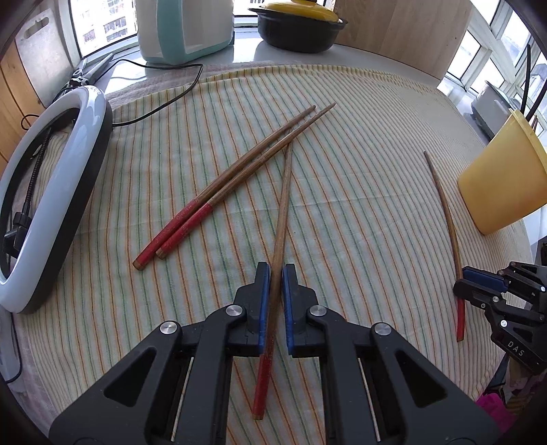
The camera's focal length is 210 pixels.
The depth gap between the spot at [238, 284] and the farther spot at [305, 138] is 60 millimetres.
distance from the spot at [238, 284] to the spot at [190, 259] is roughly 33 millimetres
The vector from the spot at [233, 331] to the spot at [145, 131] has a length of 188 millimetres.
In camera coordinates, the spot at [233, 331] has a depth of 71 millimetres.
